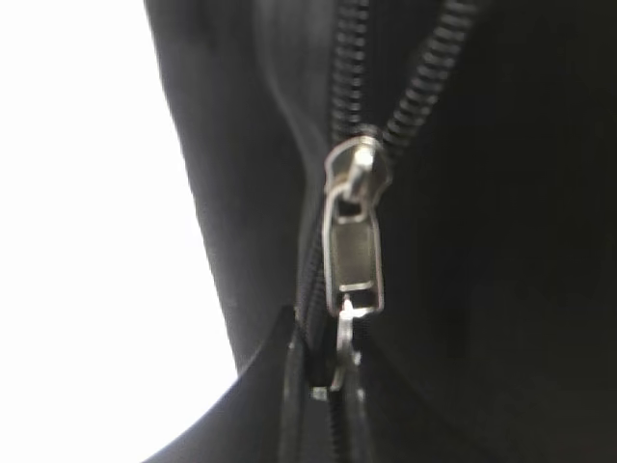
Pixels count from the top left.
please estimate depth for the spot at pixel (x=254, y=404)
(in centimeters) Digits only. 7.6
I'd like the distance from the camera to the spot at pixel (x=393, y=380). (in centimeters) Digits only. 8.5
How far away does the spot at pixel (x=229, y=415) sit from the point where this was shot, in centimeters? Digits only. 7.4
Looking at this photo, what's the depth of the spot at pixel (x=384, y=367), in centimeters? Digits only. 8.9
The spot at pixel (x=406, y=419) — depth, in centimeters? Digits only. 7.2
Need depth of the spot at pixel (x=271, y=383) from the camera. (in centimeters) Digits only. 8.3
